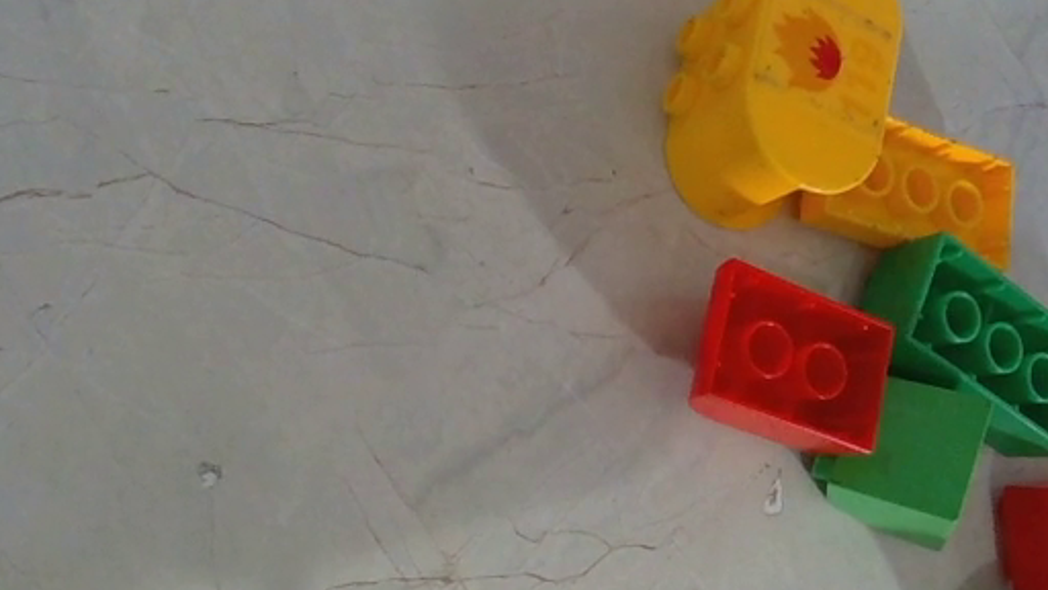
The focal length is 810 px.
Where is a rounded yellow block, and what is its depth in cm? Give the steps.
Pixel: (778, 93)
Edges: (683, 59), (890, 98)
Apparent span = √((890 - 683)² + (98 - 59)²) = 211 px
Real span ≈ 4.8 cm
Distance = focal length · real span / apparent span = 810 · 4.8 / 211 = 18.4 cm
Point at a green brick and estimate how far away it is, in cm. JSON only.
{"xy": [932, 285], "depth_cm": 20.5}
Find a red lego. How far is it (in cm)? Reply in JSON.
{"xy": [791, 369], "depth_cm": 18.2}
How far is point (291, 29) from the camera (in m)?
0.171
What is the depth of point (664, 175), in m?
0.199
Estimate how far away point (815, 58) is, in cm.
17.7
